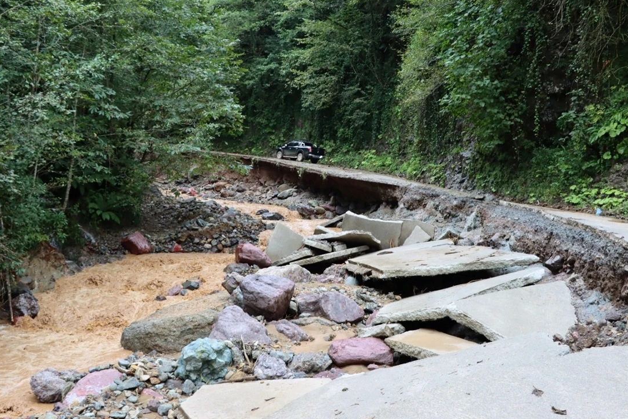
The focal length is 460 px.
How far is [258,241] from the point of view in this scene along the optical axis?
39.1ft

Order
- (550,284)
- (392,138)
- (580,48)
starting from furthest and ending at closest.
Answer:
(392,138), (580,48), (550,284)

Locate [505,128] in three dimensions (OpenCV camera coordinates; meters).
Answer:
(3.96, -1.68, 9.60)

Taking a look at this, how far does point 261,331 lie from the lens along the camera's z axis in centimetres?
490

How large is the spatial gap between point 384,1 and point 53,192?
649 inches

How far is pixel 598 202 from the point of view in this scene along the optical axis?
7560mm

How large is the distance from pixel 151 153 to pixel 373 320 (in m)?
8.42

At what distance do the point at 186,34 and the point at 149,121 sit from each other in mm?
2358

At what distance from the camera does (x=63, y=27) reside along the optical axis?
754 centimetres

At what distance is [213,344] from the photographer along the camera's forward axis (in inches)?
161

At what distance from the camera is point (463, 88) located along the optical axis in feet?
32.0

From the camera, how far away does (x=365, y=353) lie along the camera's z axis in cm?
431

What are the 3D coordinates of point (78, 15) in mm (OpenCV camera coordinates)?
(-3970, -3265, 7716)

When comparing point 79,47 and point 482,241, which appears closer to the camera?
point 482,241

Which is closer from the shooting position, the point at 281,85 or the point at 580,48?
the point at 580,48

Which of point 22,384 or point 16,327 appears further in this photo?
point 16,327

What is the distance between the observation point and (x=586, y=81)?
848 centimetres

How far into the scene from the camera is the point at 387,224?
9470mm

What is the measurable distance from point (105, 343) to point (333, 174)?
36.6 ft

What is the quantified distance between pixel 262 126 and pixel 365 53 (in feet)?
31.0

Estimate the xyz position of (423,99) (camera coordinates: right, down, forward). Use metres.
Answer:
(3.34, -3.34, 14.04)

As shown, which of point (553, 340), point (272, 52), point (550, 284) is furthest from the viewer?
point (272, 52)

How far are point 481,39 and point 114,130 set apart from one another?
26.7 feet
